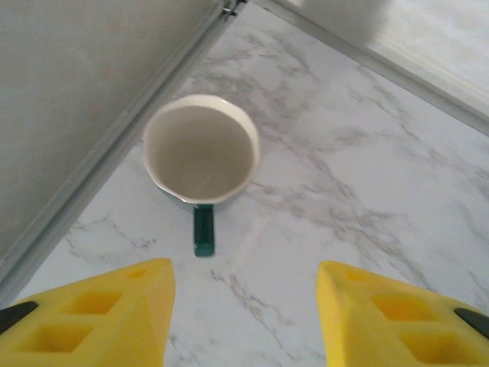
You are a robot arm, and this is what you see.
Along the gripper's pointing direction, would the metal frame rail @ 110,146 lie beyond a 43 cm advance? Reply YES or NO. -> NO
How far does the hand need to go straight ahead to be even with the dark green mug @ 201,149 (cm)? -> 14.0 cm
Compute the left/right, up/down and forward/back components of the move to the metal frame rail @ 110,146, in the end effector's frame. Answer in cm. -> left 14.9 cm, down 5.3 cm, forward 22.9 cm
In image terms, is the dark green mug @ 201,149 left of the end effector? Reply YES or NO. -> YES
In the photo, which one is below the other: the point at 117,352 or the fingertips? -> the point at 117,352
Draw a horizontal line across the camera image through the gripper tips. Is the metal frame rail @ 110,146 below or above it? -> above
